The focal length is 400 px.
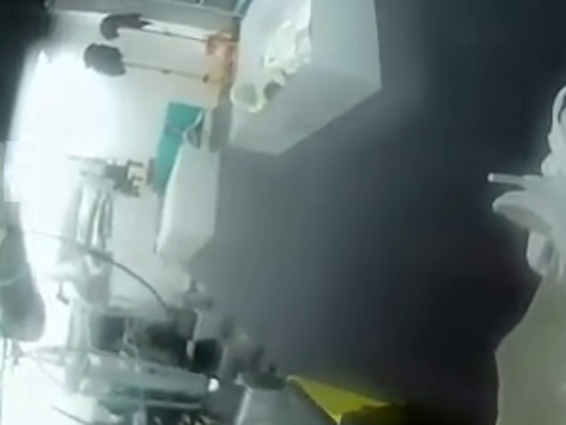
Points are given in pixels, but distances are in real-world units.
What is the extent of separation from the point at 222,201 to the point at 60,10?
474.6 centimetres

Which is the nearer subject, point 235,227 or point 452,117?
point 452,117

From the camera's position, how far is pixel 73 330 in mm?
1748

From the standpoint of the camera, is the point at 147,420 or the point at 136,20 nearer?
the point at 147,420

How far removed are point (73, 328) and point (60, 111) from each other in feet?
11.23

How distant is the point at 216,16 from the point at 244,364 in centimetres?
442.5

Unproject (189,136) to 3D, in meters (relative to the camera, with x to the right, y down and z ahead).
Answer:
(-0.383, -0.323, 1.646)

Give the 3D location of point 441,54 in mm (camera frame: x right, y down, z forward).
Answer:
(172, -155, 367)

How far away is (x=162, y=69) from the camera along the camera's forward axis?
462.4cm

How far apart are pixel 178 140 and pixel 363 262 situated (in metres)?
1.64

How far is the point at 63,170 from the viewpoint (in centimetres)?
159.4

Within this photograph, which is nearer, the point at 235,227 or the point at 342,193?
the point at 342,193

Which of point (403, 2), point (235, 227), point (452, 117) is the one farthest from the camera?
point (235, 227)

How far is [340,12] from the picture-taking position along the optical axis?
464 millimetres

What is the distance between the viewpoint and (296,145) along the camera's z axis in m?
0.71

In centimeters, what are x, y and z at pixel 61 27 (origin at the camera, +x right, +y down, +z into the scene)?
(-265.2, -248.7, 424.6)

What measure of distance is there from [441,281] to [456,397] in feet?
0.33

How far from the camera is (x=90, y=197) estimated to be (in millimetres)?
1688

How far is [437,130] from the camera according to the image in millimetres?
371

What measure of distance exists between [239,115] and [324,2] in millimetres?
330

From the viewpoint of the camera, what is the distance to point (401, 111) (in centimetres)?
43.1

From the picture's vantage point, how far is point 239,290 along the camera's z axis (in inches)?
35.11

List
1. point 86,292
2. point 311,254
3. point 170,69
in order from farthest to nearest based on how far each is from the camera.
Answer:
point 170,69
point 86,292
point 311,254
